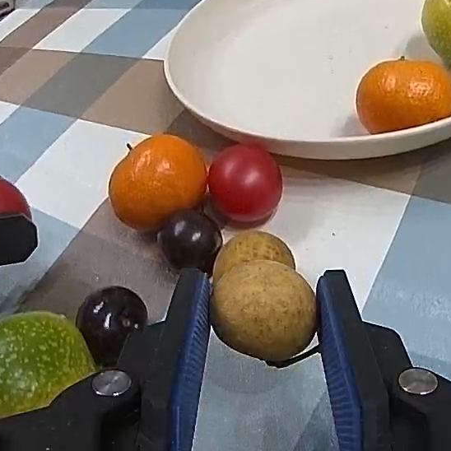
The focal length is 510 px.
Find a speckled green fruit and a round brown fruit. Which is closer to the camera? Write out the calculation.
Speckled green fruit: at (17, 360), depth ~ 12.6 cm
Round brown fruit: at (263, 310), depth ~ 10.6 cm
Comparison: 10.6 < 12.6
Closer to the camera: round brown fruit
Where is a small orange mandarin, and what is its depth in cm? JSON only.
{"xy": [405, 96], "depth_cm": 18.7}
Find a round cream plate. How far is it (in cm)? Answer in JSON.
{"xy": [279, 39], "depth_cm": 29.6}
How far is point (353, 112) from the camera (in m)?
0.232
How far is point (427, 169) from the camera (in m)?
0.202
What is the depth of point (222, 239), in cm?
19.8
